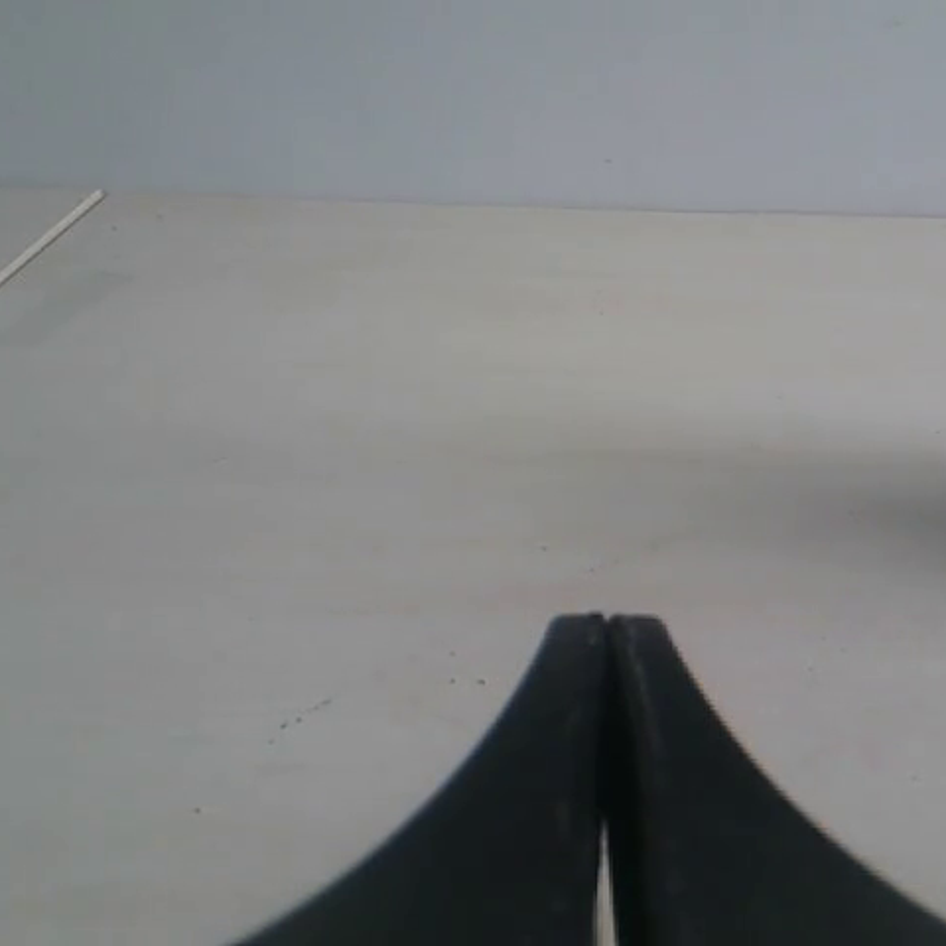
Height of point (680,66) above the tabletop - 9.5 centimeters
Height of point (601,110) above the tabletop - 6.5 centimeters
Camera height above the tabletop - 26.8 centimeters
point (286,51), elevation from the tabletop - 9.6 centimeters
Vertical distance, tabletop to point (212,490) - 0.0 centimeters
